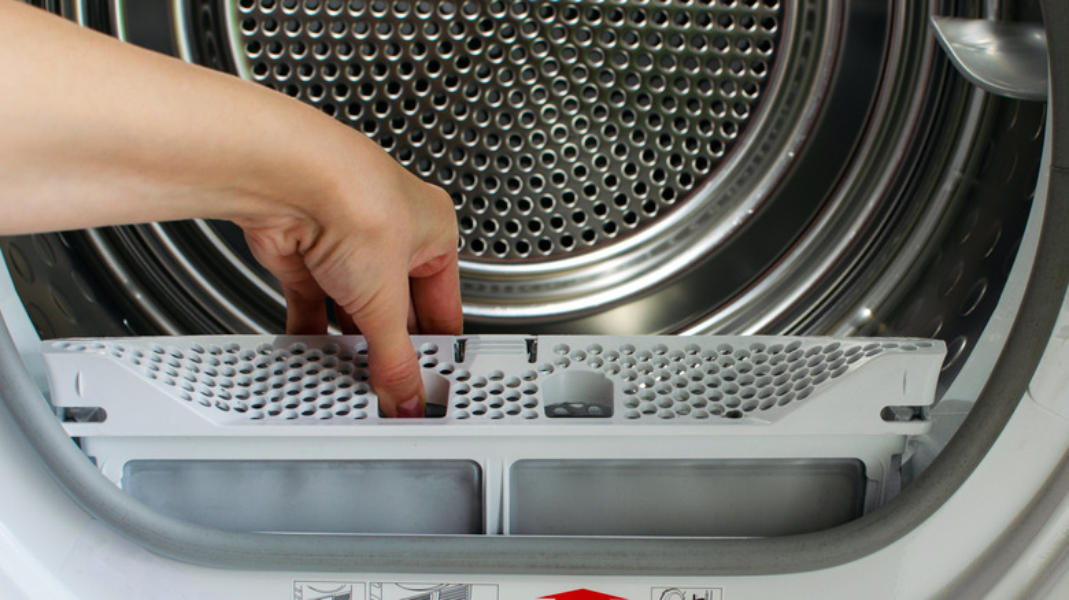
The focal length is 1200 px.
The camera sees the gray plastic panel @ [684, 496] at a depth of fifty-one centimetres.
The camera sees pixel [602, 263] at a depth of seventy-one centimetres.
The camera's distance to the gray filter insert comes out to forty-nine centimetres.
The depth of pixel [736, 292] is seventy centimetres.
The Euclidean distance from the gray filter insert @ [502, 432] to the gray plastic panel @ [684, 496] measures eight centimetres.
The camera's distance to pixel [499, 310] comes out to seventy centimetres.
Pixel [499, 310] and pixel [736, 292] sit about fourteen centimetres from each other.
Looking through the camera, pixel [18, 104] is about thirty-eight centimetres away.
